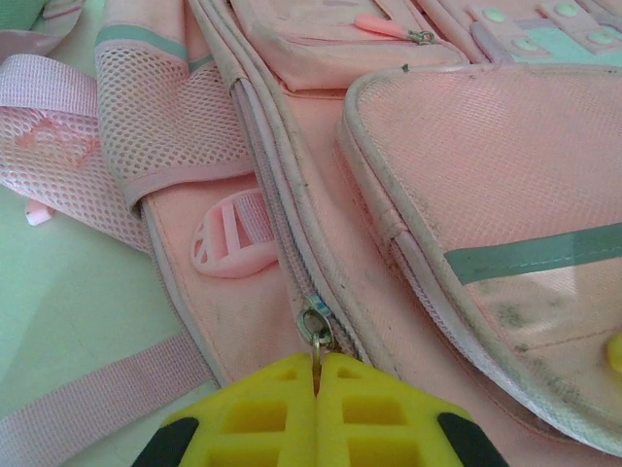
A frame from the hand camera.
measured depth of pixel (496, 100)	0.137 meters.
pixel (194, 137) depth from viewpoint	0.161 meters.
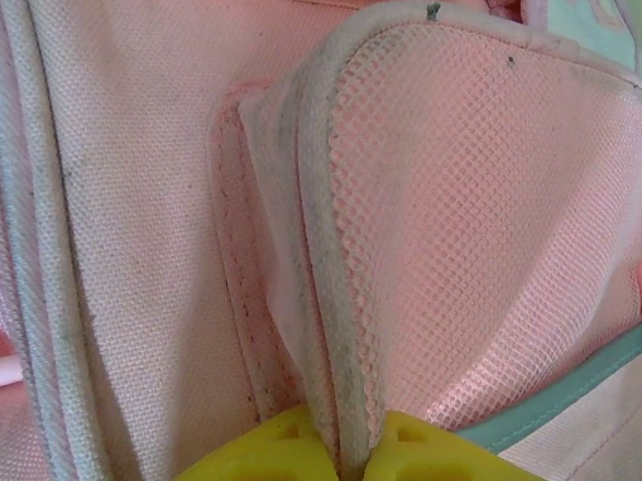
measured depth of pixel (223, 240)	0.102 meters.
pixel (326, 439) depth from viewpoint	0.080 meters.
